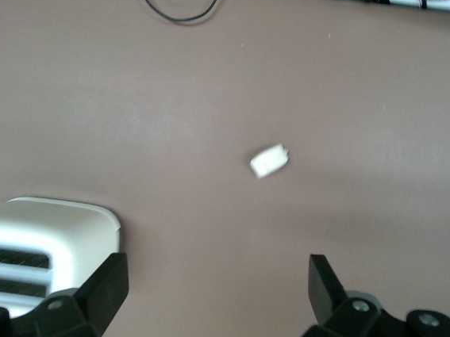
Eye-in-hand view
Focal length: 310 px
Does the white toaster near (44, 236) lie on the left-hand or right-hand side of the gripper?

left

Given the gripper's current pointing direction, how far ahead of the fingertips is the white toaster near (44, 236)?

24.7 cm

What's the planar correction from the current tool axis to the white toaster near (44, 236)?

25.3 cm to the left, 7.0 cm down

